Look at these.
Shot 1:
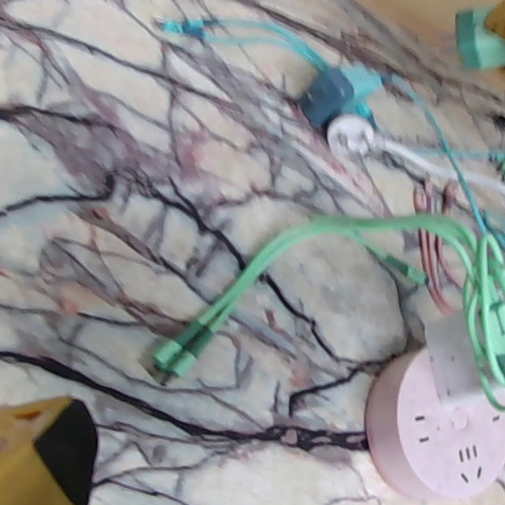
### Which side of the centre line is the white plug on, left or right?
right

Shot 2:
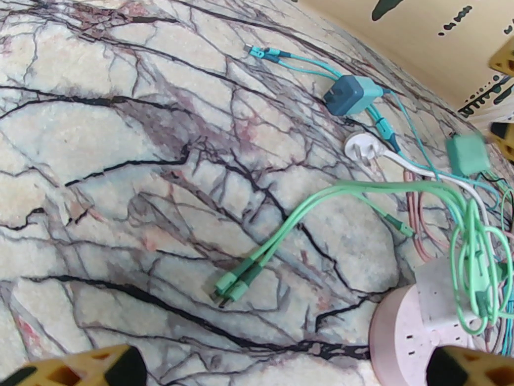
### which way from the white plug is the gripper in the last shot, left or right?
left

